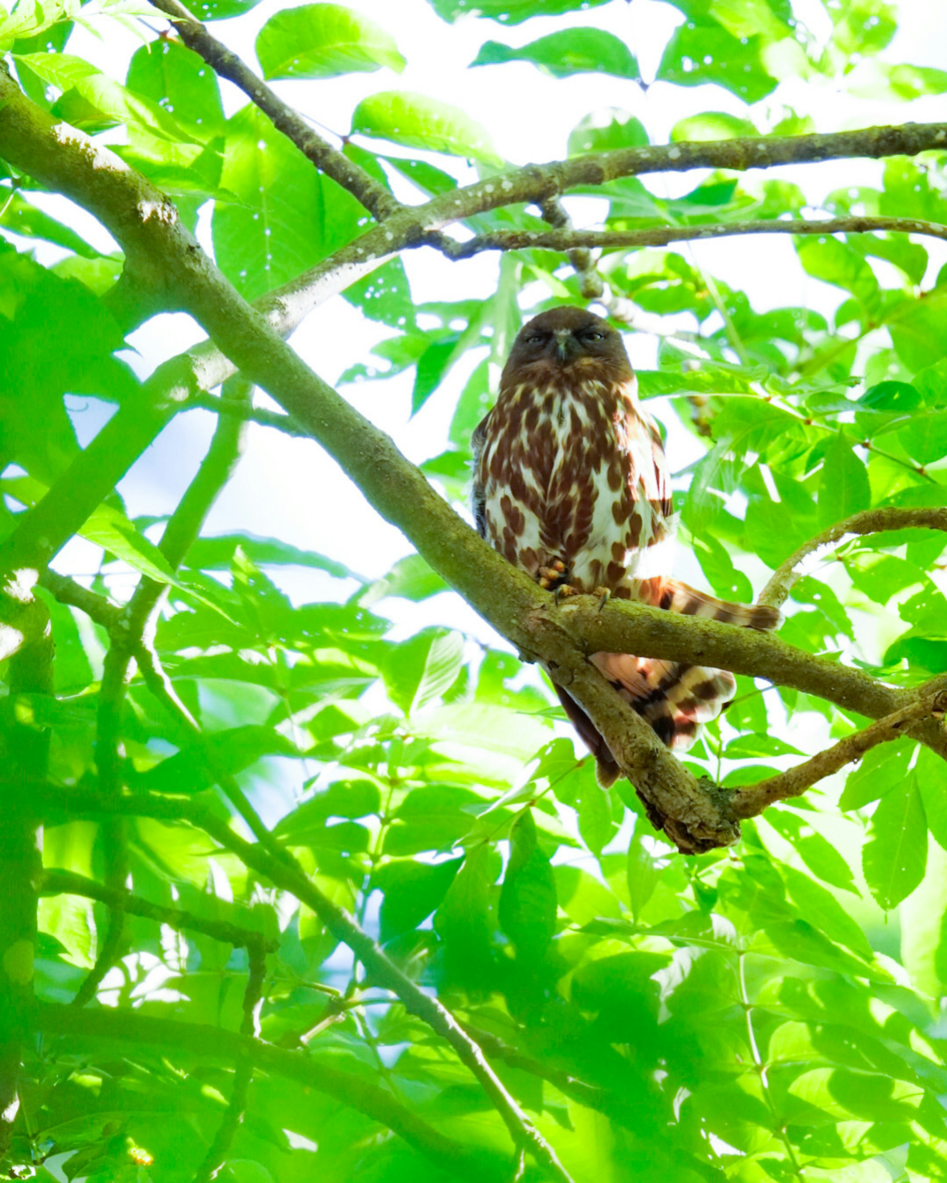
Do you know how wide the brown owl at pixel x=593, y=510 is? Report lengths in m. approximately 0.125 meters
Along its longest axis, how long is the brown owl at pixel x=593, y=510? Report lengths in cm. approximately 30.7 centimeters
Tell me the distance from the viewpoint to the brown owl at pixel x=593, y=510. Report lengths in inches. approximately 41.6 inches
